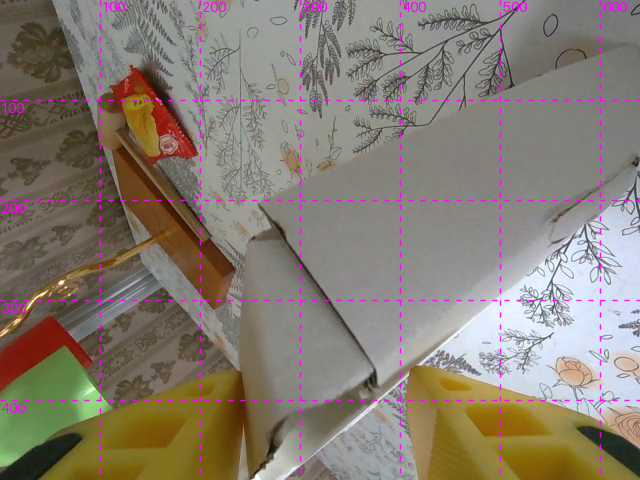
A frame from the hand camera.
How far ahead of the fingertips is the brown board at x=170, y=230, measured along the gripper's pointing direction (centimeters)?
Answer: About 36.4cm
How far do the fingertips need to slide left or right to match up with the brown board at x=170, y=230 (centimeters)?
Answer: Left: 18.3cm
